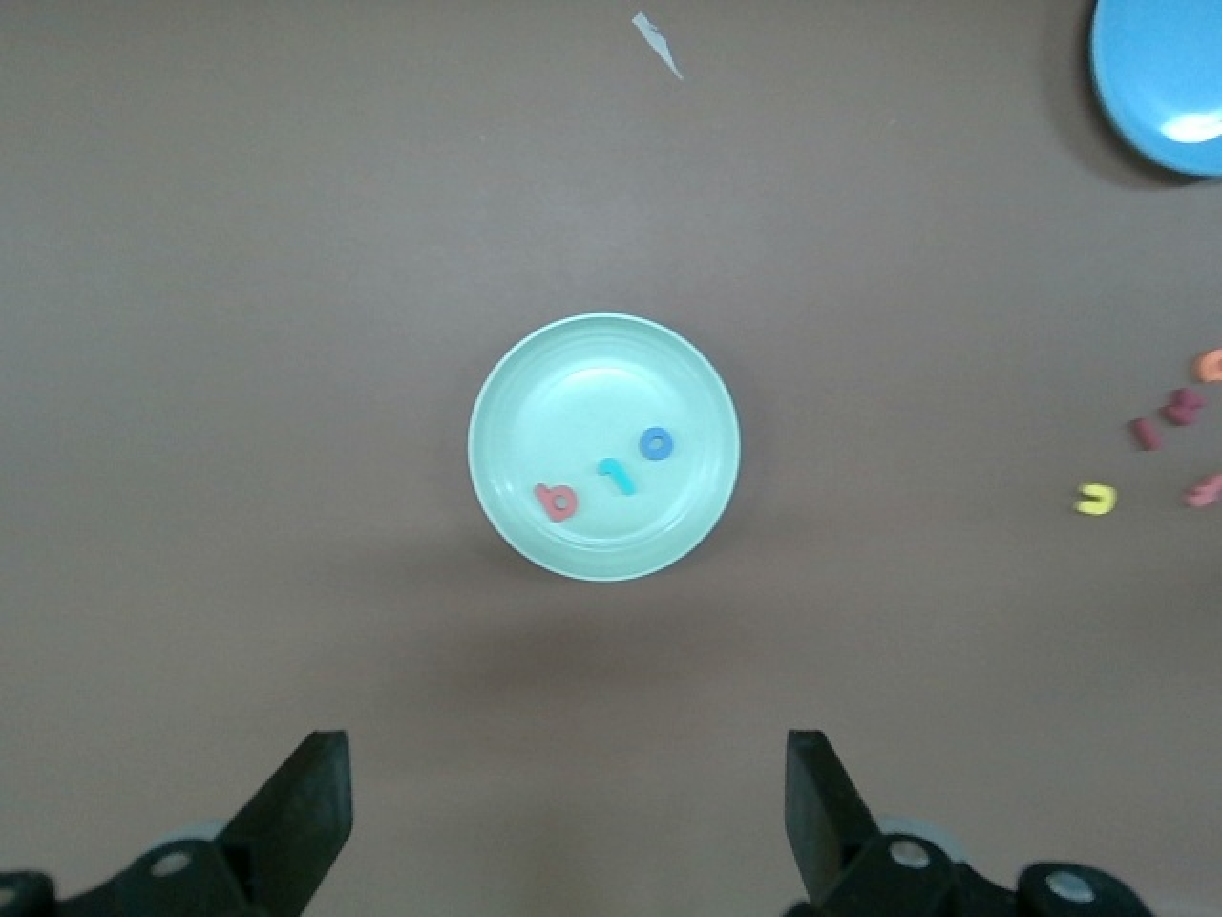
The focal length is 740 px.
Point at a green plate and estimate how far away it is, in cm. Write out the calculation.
Position in the image: (604, 421)
Opposite edges: (468, 447), (739, 447)
Apparent span = 739 - 468 = 271 px
Physical span ≈ 19.8 cm
Distance = focal length * physical span / apparent span = 740 * 19.8 / 271 = 54.1 cm
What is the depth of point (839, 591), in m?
0.591
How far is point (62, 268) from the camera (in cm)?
52.6
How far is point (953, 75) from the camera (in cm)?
54.3
